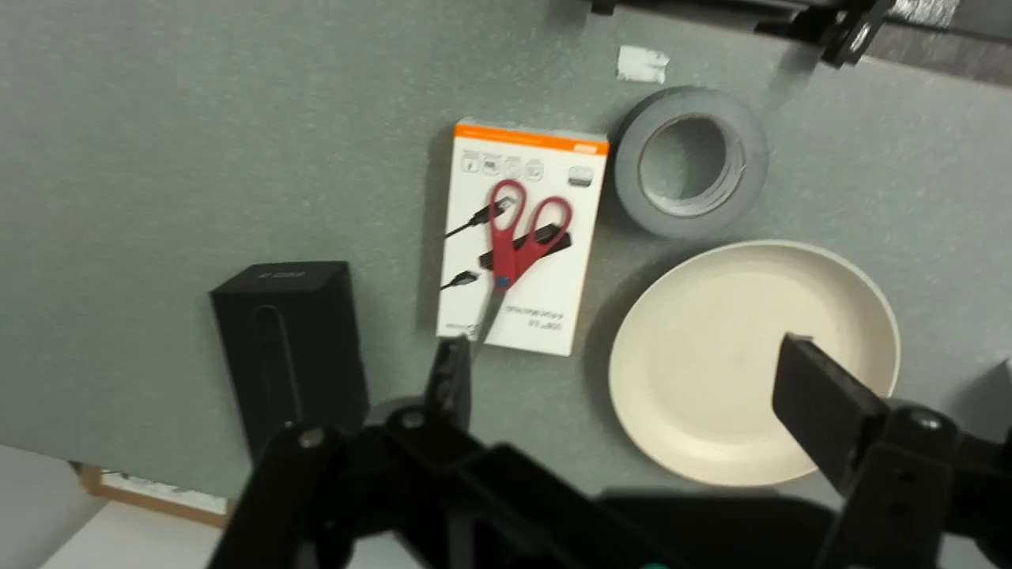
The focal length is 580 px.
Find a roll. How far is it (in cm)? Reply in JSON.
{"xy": [693, 216], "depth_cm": 48.1}
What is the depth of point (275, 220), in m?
0.581
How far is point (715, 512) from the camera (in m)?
0.092
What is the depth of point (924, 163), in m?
0.485
